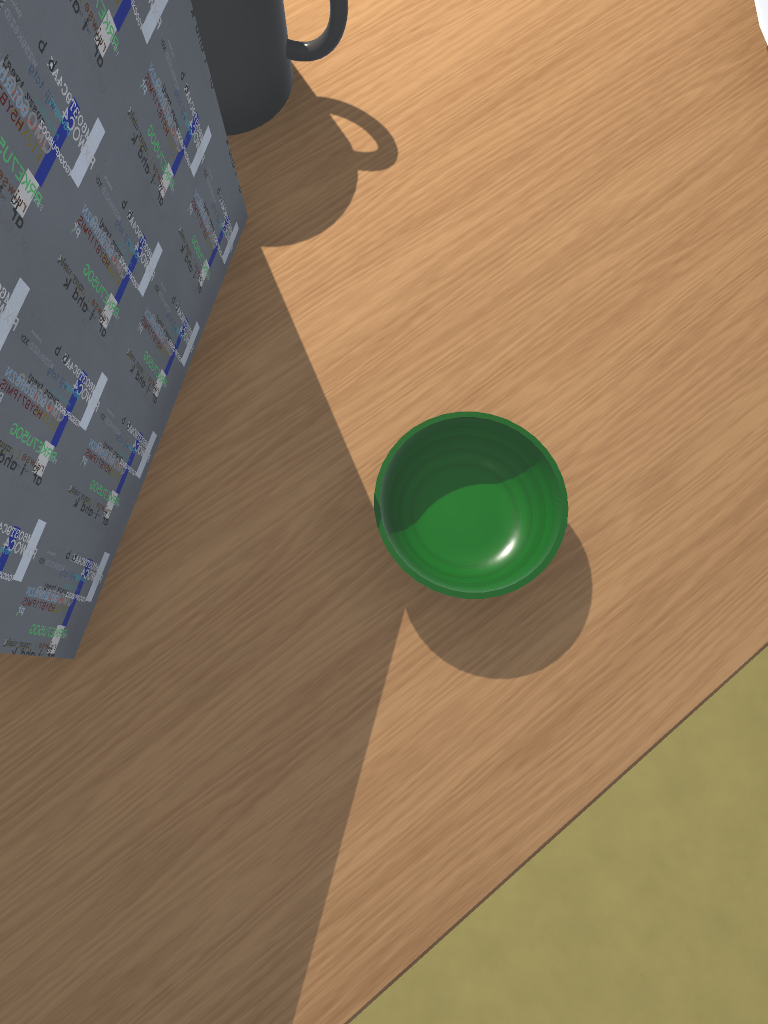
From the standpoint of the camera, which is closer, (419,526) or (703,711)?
(419,526)

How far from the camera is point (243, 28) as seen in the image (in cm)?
34.2

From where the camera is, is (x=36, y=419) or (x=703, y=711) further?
(x=703, y=711)

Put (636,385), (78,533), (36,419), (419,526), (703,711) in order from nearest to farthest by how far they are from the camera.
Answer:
(36,419) < (78,533) < (419,526) < (636,385) < (703,711)

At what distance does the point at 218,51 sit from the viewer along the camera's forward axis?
0.347m

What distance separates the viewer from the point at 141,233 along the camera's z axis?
10.76 inches

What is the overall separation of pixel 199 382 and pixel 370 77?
0.753ft

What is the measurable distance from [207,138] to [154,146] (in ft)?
0.170

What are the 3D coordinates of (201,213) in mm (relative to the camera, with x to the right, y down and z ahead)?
(-90, -147, 323)

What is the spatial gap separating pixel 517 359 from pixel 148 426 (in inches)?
7.89

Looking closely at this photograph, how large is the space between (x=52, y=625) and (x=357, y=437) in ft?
0.562

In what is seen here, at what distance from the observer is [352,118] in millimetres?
404

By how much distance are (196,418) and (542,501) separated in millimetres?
187

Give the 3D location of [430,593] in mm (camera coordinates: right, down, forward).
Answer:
(23, 41, 330)

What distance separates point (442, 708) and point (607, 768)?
82 millimetres

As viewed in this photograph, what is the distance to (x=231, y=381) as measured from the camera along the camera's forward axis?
0.358 m

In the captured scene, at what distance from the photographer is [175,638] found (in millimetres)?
322

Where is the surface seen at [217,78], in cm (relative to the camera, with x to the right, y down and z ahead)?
(-9.2, -23.9, 36.2)

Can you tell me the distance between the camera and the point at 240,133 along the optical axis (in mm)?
399

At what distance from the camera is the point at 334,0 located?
352mm

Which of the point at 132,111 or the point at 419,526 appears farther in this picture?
the point at 419,526

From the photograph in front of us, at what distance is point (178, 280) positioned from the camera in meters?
0.318

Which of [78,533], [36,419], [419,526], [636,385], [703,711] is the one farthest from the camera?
[703,711]
